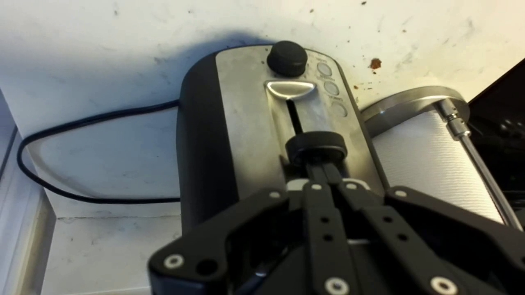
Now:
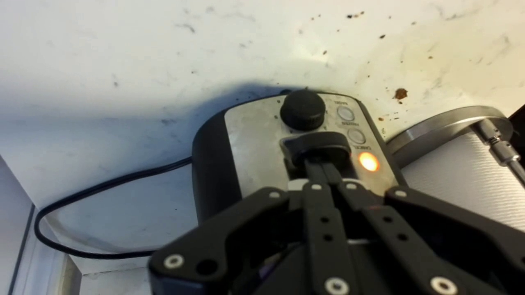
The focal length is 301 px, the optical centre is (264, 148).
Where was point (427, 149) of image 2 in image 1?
[394, 122]
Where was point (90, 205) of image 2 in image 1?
[74, 140]
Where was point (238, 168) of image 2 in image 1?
[224, 100]
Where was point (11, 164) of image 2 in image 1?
[2, 84]
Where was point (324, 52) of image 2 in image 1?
[311, 10]
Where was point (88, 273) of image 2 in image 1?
[63, 217]
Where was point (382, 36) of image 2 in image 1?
[363, 2]
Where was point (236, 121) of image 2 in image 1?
[226, 62]
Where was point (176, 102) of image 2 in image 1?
[171, 41]
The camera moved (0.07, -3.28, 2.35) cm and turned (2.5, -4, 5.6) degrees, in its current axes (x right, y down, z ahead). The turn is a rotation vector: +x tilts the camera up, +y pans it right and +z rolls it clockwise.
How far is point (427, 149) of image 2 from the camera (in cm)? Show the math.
In image 1: (394, 122)
Lens distortion: small
Without the rotation = (394, 122) rotated by (-2.5, 4, -5.6) degrees = (417, 121)
Disparity in y = 121 - 149 = -28 px
Pixels from centre = 121 - 148 = -27 px
Depth = (focal length * move down - pixels from centre * move ahead) / disparity = (301 * (-3.28) - (-27) * 2.35) / (-28) = (-987.28 - (-63.45)) / (-28) = -923.83 / (-28) = 33.0 cm
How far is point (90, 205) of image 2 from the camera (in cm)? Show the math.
In image 1: (74, 140)
Lens distortion: small
Without the rotation = (74, 140) rotated by (-2.5, 4, -5.6) degrees = (103, 170)
Disparity in y = 170 - 205 = -35 px
Pixels from centre = 170 - 148 = 22 px
Depth = (focal length * move down - pixels from centre * move ahead) / disparity = (301 * (-3.28) - 22 * 2.35) / (-35) = (-987.28 - 51.7) / (-35) = -1038.98 / (-35) = 29.7 cm
